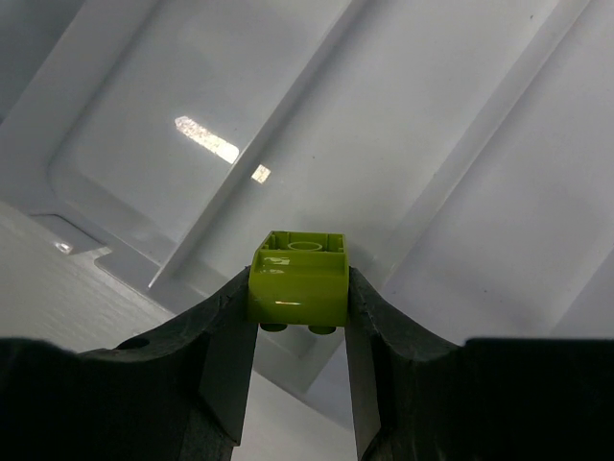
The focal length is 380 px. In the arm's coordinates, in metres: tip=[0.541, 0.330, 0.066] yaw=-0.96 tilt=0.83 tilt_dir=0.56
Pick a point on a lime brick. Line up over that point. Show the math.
Lime brick: pixel (299, 282)
Going straight down, the gripper lands at: (301, 275)
Gap right in the image: about 0.000 m
Gap up in the image: about 0.001 m
Image right, in the arm's axes = (cos(yaw), sin(yaw)) = (cos(-0.96), sin(-0.96)) = (0.574, -0.819)
Image up, in the arm's axes = (-sin(yaw), cos(yaw)) = (0.819, 0.574)
Move = gap right * image right + gap up * image up = 0.000 * (0.574, -0.819) + 0.001 * (0.819, 0.574) = (0.001, 0.001) m
Target = tip + move = (0.541, 0.330) + (0.001, 0.001) = (0.542, 0.331) m
Distance to move = sqrt(0.001^2 + 0.001^2) = 0.001 m
Lined up to begin with (within 0.02 m)? 0.001 < 0.02, so yes
